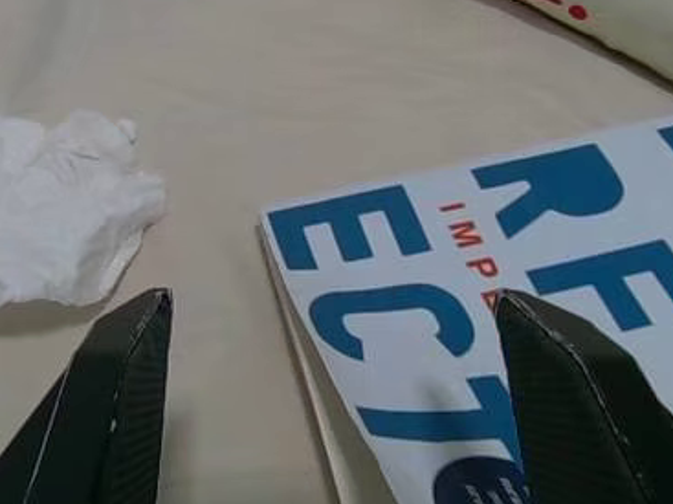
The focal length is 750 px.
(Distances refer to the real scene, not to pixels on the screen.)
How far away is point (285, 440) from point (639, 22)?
198 millimetres

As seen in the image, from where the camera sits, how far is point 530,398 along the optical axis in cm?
10.4

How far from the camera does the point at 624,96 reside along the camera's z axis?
280mm

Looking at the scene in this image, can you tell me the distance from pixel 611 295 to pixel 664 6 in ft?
0.405

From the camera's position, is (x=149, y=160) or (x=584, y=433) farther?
(x=149, y=160)

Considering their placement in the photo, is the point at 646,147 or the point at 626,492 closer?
the point at 626,492

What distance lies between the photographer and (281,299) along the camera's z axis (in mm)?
210

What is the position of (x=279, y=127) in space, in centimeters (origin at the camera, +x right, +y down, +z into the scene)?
(-1.9, -4.3, 25.4)

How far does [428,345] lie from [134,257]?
0.297ft

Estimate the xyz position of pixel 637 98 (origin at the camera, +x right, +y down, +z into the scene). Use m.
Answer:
(0.111, -0.057, 0.280)

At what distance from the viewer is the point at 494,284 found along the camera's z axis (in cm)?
20.4

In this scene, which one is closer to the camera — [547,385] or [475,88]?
[547,385]

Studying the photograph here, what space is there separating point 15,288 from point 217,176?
72 millimetres

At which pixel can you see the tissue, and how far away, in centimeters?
[2, 213], 21.6 centimeters

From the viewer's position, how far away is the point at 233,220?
229 mm

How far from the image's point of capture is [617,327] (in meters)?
0.197

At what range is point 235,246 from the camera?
223 mm

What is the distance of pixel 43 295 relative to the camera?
0.198 m
